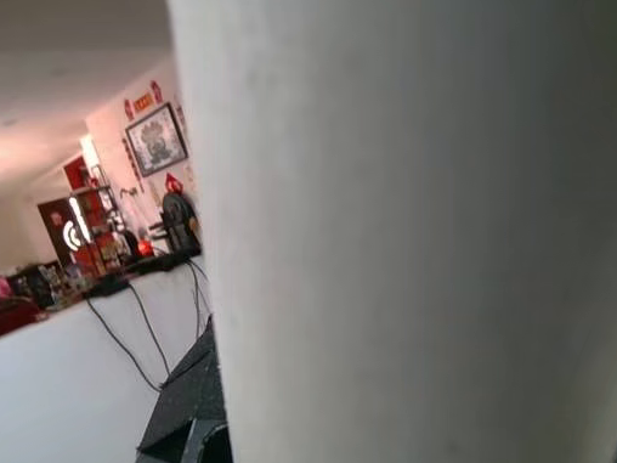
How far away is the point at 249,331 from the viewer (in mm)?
58

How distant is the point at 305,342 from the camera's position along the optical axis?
55 millimetres

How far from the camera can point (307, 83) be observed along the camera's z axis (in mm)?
45

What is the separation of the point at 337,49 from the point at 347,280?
22mm

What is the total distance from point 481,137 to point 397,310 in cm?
1.9

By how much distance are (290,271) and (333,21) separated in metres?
0.025

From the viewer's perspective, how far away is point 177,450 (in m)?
0.067

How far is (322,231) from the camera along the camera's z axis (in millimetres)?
49

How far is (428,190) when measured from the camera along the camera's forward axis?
0.046 metres

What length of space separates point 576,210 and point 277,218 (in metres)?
0.029

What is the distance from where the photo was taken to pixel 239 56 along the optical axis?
46mm

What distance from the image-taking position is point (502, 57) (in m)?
0.042

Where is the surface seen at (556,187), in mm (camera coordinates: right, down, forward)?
(23, -4, 45)

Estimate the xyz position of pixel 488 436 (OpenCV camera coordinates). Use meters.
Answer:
(0.020, 0.023, 0.056)

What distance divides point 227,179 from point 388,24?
22 mm

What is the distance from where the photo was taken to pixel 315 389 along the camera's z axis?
0.056 metres

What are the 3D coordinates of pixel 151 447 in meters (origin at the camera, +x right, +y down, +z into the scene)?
(-0.021, 0.029, 0.068)
